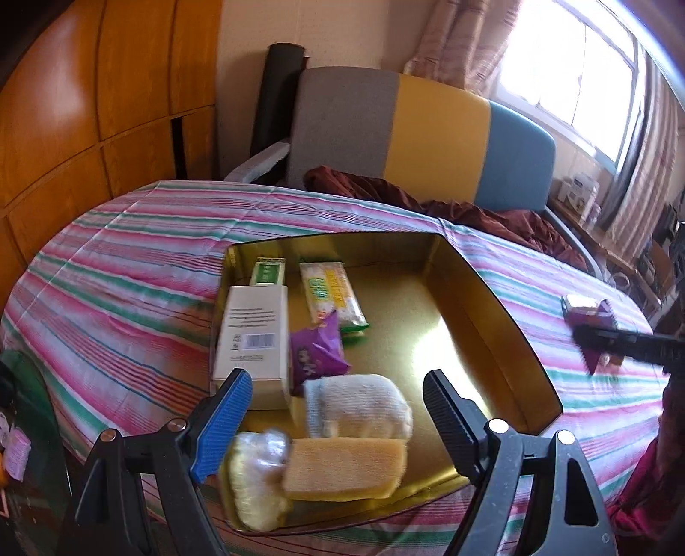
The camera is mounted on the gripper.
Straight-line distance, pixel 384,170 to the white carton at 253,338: 90.1cm.
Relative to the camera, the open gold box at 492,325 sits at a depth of 25.3cm.
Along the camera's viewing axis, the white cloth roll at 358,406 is 15.8cm out.
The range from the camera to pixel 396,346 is 25.9cm.
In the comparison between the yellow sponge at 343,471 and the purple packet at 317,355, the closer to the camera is the yellow sponge.
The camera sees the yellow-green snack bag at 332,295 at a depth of 26.7cm.
